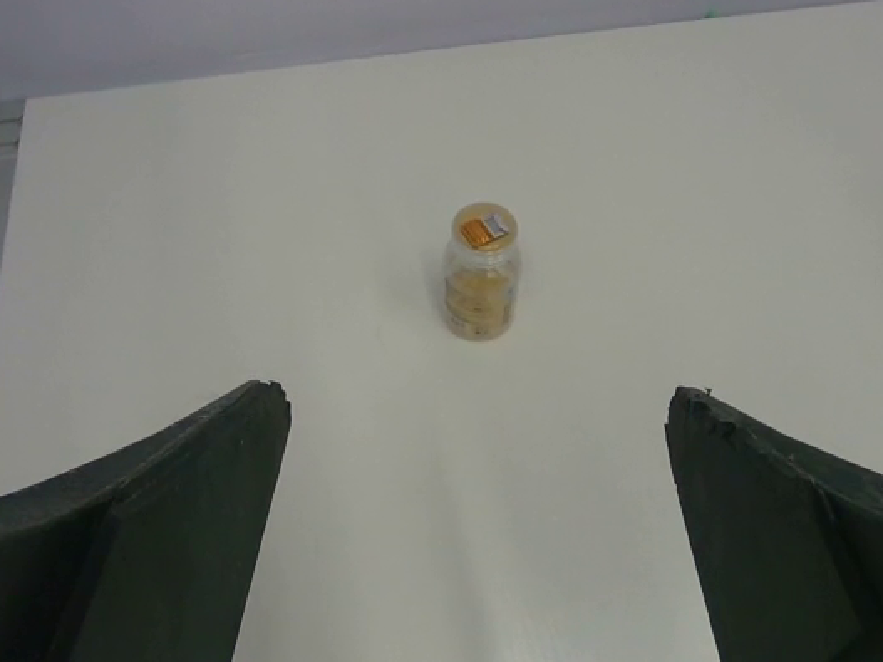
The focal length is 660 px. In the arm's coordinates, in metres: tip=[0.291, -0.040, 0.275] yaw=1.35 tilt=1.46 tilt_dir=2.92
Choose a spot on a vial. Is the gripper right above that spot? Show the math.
Vial: pixel (481, 263)
Where the gripper would land: (459, 603)
Error right in the picture ~ 0.009 m
Error up in the picture ~ 0.172 m
Picture right, in the arm's axes = (cos(yaw), sin(yaw)) = (cos(1.35), sin(1.35)) = (0.219, 0.976)
Picture up, in the arm's axes = (-sin(yaw), cos(yaw)) = (-0.976, 0.219)
Move = error right * picture right + error up * picture up = 0.009 * (0.219, 0.976) + 0.172 * (-0.976, 0.219) = (-0.166, 0.046) m
Goal = tip + move = (0.291, -0.040) + (-0.166, 0.046) = (0.125, 0.006) m
Length of the move = sqrt((-0.166)**2 + 0.046**2) = 0.172 m
Lined up (within 0.02 m)? 0.172 >= 0.02, so no
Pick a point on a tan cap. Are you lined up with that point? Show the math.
Tan cap: pixel (485, 225)
Where the gripper would land: (459, 603)
Error right in the picture ~ 0.010 m
Error up in the picture ~ 0.191 m
Picture right, in the arm's axes = (cos(yaw), sin(yaw)) = (cos(1.35), sin(1.35)) = (0.219, 0.976)
Picture up, in the arm's axes = (-sin(yaw), cos(yaw)) = (-0.976, 0.219)
Move = error right * picture right + error up * picture up = 0.010 * (0.219, 0.976) + 0.191 * (-0.976, 0.219) = (-0.184, 0.052) m
Goal = tip + move = (0.291, -0.040) + (-0.184, 0.052) = (0.107, 0.012) m
Length of the move = sqrt((-0.184)**2 + 0.052**2) = 0.191 m
Lined up (within 0.02 m)? 0.191 >= 0.02, so no
